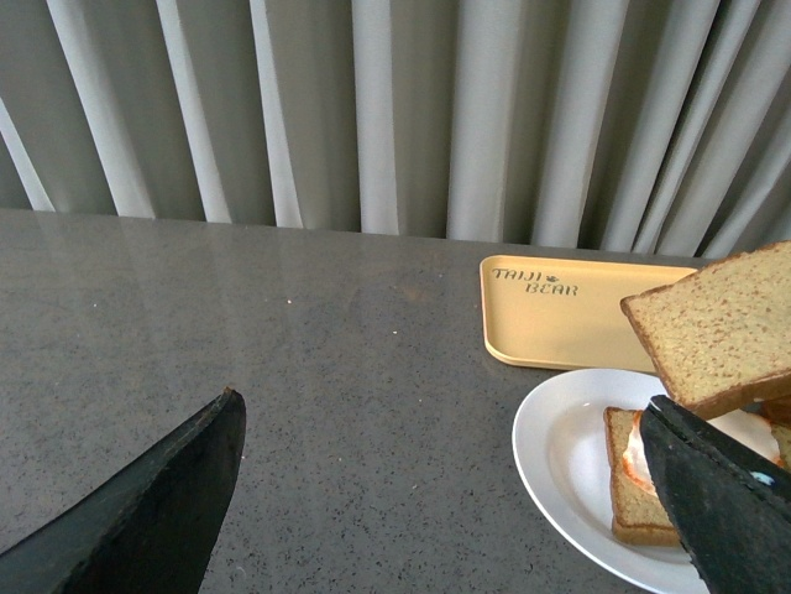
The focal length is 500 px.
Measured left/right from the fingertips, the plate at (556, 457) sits 0.117 metres to the right.
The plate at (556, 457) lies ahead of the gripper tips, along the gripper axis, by 0.192 metres.
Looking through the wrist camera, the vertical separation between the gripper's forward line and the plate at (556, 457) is 0.224 metres down.
